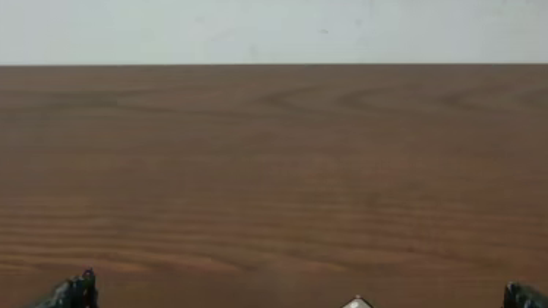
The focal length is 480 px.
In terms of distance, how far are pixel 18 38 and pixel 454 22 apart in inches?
21.77

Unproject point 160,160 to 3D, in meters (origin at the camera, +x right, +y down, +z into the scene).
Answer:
(-0.102, 0.006, 0.443)

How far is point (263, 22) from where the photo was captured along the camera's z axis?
1.943 ft

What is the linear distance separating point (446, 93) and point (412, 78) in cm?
5.0

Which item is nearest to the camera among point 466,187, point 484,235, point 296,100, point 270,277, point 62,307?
point 62,307

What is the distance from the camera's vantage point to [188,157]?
44.6cm

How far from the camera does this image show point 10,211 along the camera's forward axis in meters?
0.391

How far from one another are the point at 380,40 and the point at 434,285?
14.58 inches

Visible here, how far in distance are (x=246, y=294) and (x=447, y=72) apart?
409mm

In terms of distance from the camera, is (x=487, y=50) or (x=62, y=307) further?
(x=487, y=50)

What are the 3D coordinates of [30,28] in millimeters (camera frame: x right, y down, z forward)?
(-305, -158, 613)

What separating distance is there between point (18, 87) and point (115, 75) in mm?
110

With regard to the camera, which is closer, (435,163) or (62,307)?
(62,307)

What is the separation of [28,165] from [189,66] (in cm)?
24.2

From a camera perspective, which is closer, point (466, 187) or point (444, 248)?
point (444, 248)

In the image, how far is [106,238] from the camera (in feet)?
1.179

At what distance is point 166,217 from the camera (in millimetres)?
375

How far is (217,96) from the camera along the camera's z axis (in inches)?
21.61

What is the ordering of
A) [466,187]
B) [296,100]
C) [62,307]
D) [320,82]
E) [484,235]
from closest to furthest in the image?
[62,307]
[484,235]
[466,187]
[296,100]
[320,82]

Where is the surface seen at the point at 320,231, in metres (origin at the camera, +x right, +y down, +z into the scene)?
(0.035, 0.057, 0.356)

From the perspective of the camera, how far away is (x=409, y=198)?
15.04 inches

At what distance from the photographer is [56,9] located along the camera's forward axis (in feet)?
1.964

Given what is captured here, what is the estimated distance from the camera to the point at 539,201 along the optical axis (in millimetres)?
371
